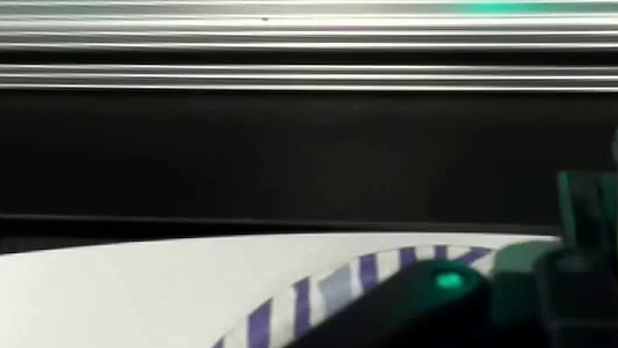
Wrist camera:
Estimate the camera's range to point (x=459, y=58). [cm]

about 28.6cm

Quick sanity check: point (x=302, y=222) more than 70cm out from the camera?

no

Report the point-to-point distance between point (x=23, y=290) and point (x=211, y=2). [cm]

about 11.3cm

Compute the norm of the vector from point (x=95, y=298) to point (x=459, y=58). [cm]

about 14.3cm

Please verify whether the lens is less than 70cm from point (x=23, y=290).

yes

